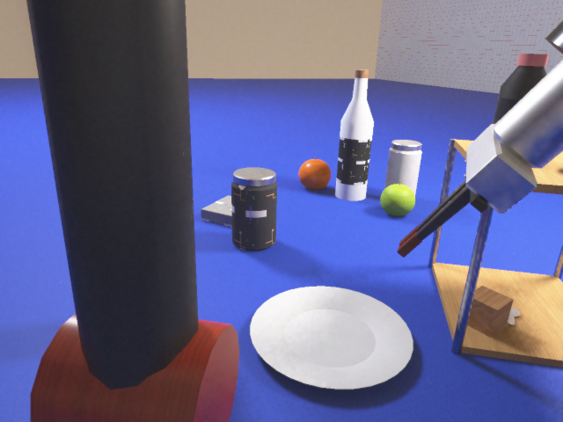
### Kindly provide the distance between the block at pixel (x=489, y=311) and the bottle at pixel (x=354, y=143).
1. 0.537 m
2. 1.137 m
1

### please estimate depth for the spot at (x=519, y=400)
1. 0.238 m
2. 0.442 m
2

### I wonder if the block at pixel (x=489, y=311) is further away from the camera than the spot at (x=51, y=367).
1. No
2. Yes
2

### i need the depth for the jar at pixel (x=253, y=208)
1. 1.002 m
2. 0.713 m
2

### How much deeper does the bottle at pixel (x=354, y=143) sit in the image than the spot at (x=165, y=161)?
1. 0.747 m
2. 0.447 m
1

